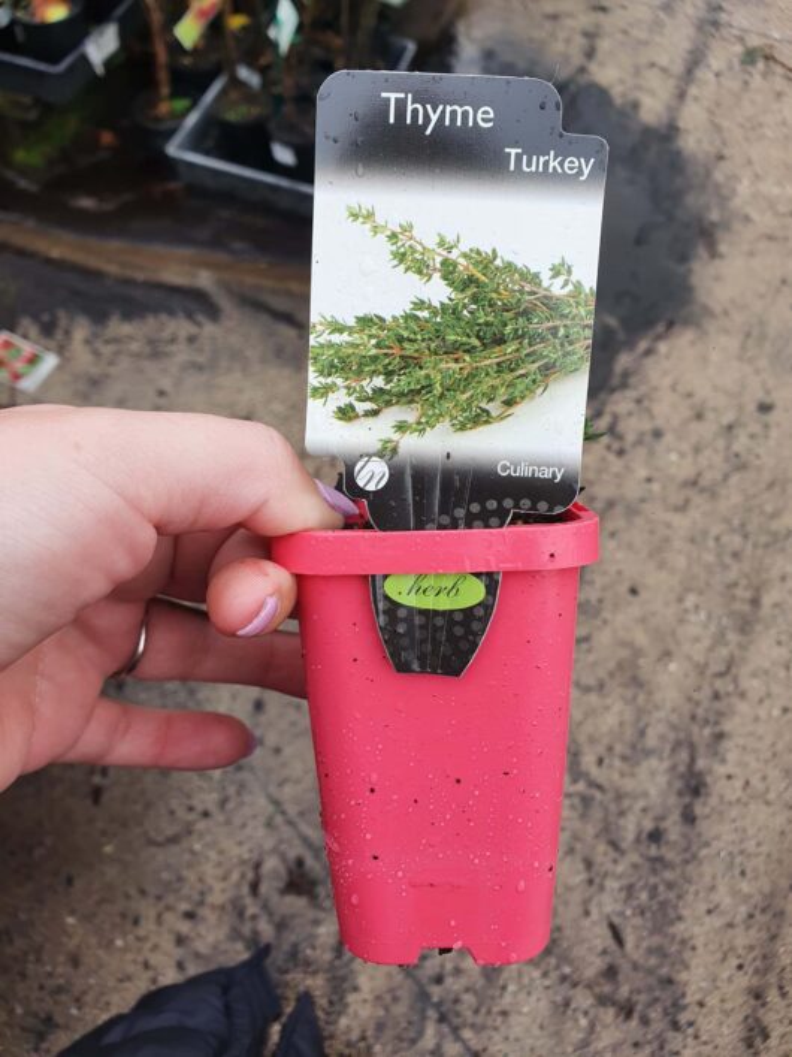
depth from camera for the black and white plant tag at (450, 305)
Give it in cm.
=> 34.4
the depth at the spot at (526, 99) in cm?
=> 33.4
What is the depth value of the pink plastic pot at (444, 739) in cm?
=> 36.1
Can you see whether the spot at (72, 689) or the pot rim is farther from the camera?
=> spot at (72, 689)
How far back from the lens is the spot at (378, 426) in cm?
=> 35.1
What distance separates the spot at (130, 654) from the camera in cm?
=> 43.6
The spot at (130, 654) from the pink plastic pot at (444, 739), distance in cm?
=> 11.4
